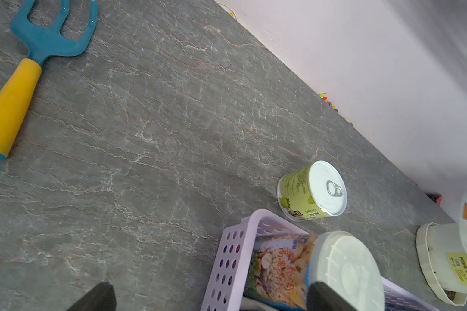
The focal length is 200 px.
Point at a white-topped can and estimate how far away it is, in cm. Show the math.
Position in the image: (312, 196)
Opposite edges: (307, 166), (315, 218)
Apparent size = sqrt((315 - 307)^2 + (218 - 166)^2) = 53 px
True size: about 6.9 cm
Distance from the camera = focal length * true size / apparent size = 200 * 6.9 / 53 = 26.0 cm
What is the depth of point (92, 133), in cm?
23.1
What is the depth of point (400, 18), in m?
0.345
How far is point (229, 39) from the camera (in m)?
0.379
